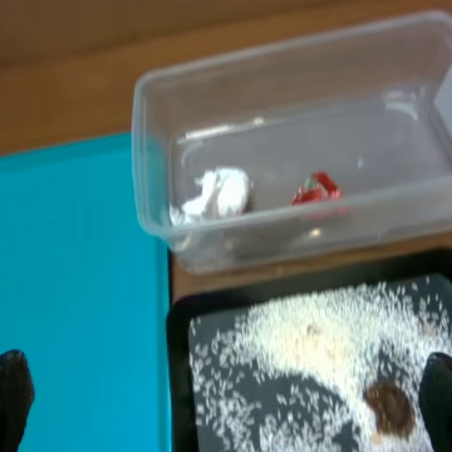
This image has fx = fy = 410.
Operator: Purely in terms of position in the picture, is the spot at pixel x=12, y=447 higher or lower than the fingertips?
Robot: Lower.
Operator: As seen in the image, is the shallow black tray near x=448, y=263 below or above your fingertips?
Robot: Above.
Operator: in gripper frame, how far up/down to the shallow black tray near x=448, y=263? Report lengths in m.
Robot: Down 0.109 m.
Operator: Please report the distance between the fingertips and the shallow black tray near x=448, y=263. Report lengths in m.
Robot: 0.331 m.
